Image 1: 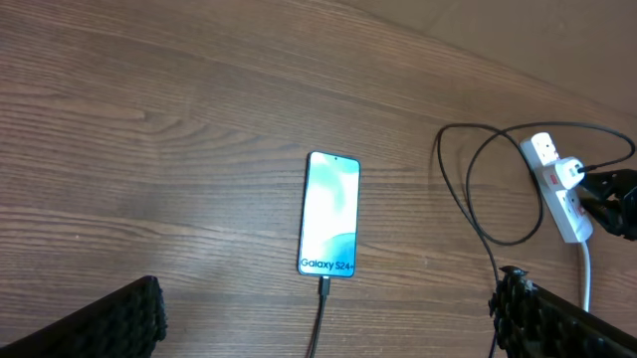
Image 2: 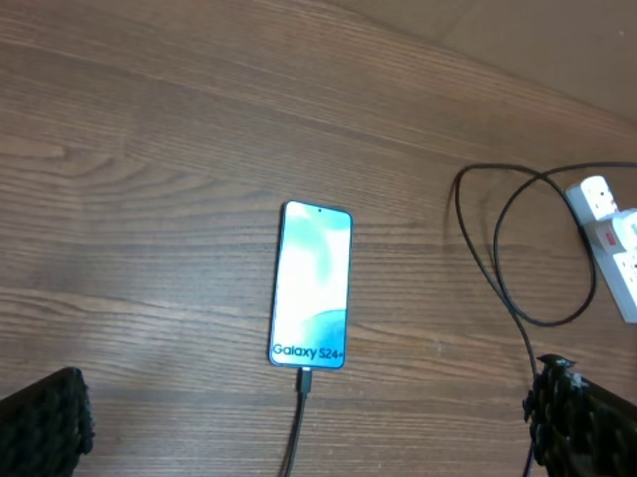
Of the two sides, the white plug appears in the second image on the right.
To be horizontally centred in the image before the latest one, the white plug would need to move left.
